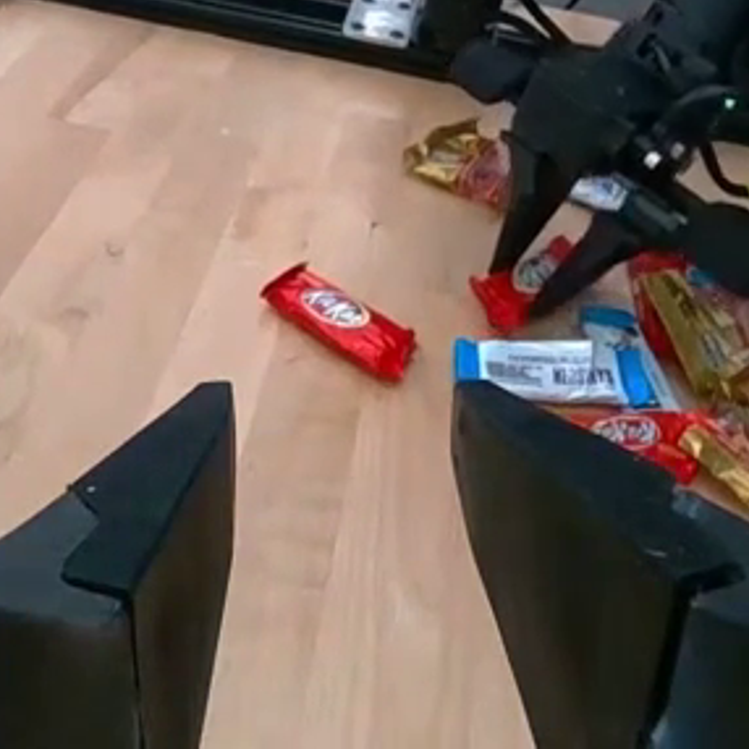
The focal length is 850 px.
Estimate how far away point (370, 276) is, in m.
0.472
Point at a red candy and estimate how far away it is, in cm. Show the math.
Position in the image: (336, 318)
Edge pixels: (274, 281), (408, 362)
Apparent span = √((408 − 274)² + (362 − 281)²) = 157 px
Physical span ≈ 8.1 cm
Depth = focal length × physical span ÷ apparent span = 850 × 8.1 ÷ 157 = 43.9 cm
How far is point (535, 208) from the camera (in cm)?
43.4
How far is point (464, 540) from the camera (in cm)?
35.4
